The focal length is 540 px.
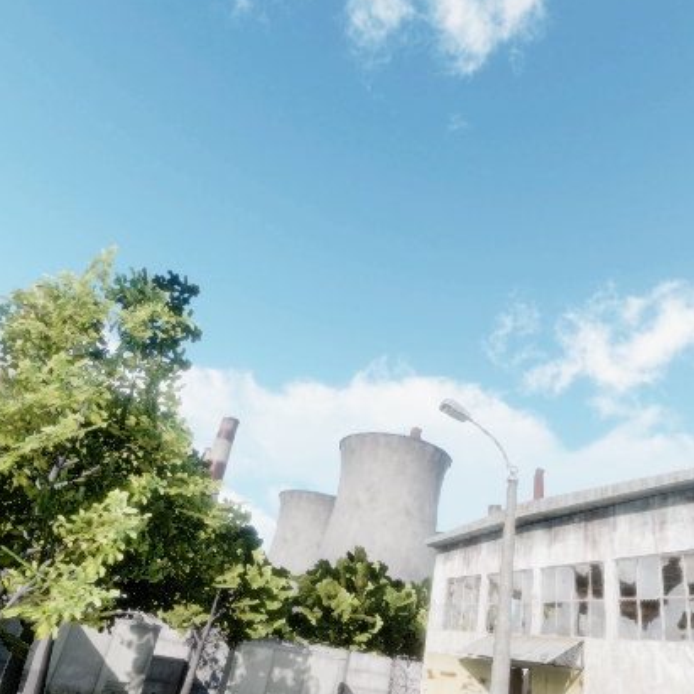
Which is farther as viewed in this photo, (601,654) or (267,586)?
(267,586)

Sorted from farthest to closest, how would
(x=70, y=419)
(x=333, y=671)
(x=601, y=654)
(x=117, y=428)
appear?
(x=333, y=671) → (x=601, y=654) → (x=117, y=428) → (x=70, y=419)

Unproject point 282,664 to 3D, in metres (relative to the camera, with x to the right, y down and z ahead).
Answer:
(-3.07, 15.71, 25.50)

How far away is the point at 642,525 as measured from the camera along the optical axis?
55.1ft

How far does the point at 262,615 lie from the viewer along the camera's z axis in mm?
24941

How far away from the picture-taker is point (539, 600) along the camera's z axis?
66.8 ft

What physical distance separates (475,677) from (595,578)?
13.2m

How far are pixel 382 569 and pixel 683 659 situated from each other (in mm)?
23182

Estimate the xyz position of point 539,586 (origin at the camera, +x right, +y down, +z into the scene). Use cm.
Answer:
(793, 994, 2061)

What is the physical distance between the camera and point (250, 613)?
24.8 metres

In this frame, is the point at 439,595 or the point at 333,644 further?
the point at 333,644

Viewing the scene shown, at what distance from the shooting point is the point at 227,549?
1522cm

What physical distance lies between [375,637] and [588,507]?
720 inches

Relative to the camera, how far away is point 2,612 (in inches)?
298

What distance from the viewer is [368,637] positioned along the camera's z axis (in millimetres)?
31427

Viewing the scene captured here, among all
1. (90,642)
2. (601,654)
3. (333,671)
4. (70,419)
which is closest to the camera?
(70,419)

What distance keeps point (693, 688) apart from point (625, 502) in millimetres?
6216

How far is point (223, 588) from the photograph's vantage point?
25.1 metres

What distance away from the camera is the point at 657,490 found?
1644cm

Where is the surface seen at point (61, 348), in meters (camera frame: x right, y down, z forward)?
(-4.94, 0.13, 10.10)

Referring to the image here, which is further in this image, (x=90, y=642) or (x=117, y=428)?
(x=90, y=642)

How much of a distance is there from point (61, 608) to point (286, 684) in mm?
21671

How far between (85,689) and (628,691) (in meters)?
21.7
